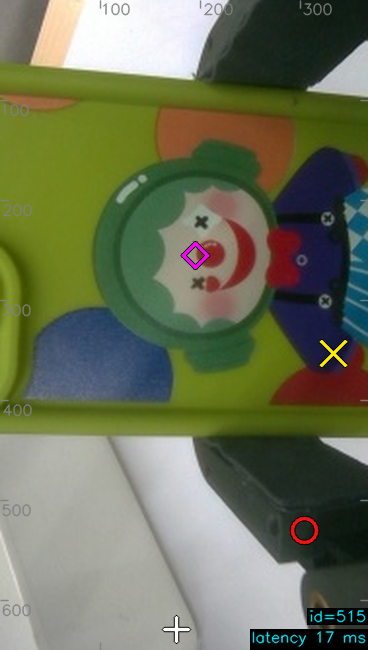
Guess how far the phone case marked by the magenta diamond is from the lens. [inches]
3.1 in

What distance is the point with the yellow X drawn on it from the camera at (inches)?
3.3 in

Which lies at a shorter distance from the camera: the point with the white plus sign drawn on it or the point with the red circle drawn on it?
the point with the red circle drawn on it

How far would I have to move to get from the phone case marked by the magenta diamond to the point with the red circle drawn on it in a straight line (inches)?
1.9 in

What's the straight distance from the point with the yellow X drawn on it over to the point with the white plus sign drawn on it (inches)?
9.9 in

